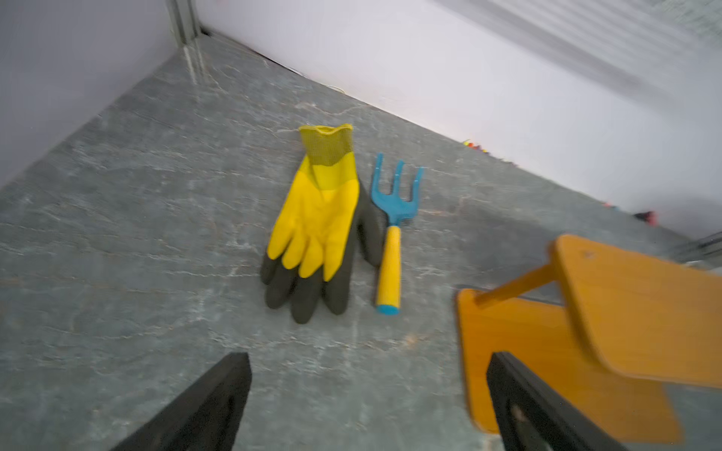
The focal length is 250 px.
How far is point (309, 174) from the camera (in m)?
0.316
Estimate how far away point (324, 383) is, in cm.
23.1
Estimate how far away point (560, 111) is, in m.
0.452
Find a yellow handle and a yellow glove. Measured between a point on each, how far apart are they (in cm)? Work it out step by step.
Yellow handle: at (389, 276), depth ~ 28.1 cm
Yellow glove: at (327, 207), depth ~ 30.3 cm
Offset across the image ~ 10.2 cm
Depth offset = 30.3 - 28.1 = 2.2 cm
Total distance = sqrt(offset across the image**2 + depth offset**2) = sqrt(10.2**2 + 2.2**2) = 10.4 cm
